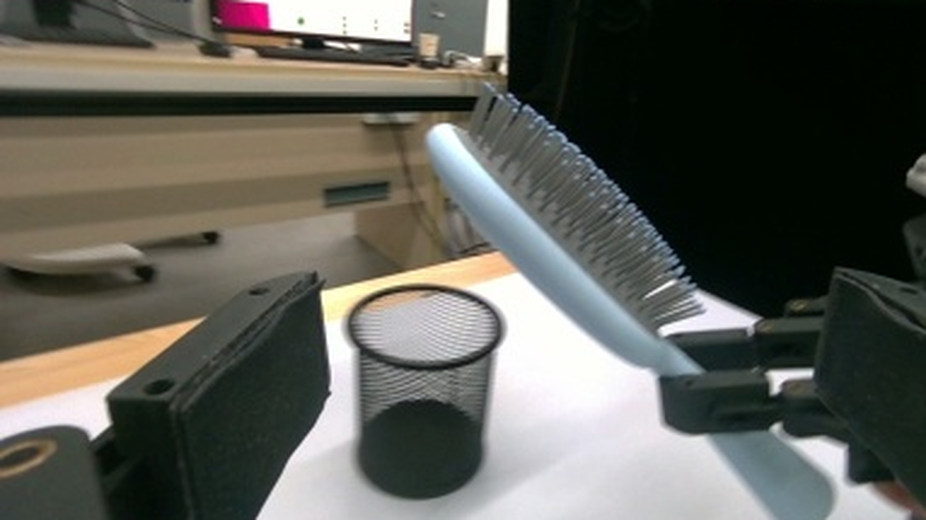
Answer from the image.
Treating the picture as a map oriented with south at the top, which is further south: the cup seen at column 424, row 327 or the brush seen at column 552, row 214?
The brush
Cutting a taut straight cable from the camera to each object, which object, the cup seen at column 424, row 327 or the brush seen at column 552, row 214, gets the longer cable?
The cup
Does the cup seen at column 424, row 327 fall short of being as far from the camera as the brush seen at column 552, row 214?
No
